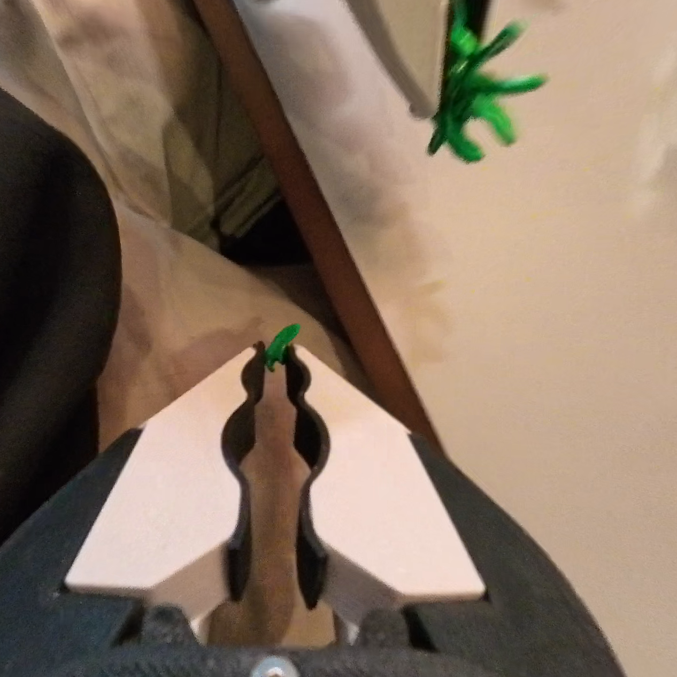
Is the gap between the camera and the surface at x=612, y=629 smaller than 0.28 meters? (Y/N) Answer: Y
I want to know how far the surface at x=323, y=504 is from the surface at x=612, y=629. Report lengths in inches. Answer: 5 inches
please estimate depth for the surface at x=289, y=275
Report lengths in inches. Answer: 8 inches
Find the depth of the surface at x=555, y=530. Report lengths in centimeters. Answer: 14 centimeters
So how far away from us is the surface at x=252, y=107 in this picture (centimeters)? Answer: 18 centimeters
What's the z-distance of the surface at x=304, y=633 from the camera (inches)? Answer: 6 inches
